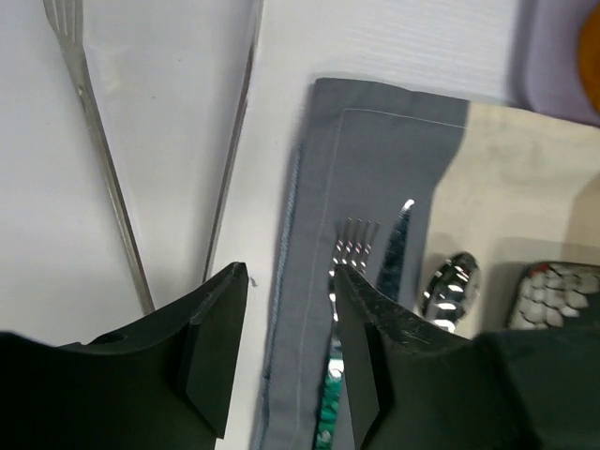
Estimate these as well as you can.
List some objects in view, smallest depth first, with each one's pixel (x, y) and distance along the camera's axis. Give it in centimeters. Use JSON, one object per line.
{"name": "long silver fork", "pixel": [65, 17], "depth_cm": 22.3}
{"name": "gray and beige placemat", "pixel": [367, 148], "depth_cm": 24.3}
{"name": "silver spoon", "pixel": [452, 290], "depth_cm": 24.7}
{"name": "long silver fork", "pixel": [352, 247], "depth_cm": 25.2}
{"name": "dark knife", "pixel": [388, 280], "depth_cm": 26.0}
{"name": "black and white object", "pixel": [549, 294], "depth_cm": 26.6}
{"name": "purple plastic container", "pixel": [552, 86], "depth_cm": 26.7}

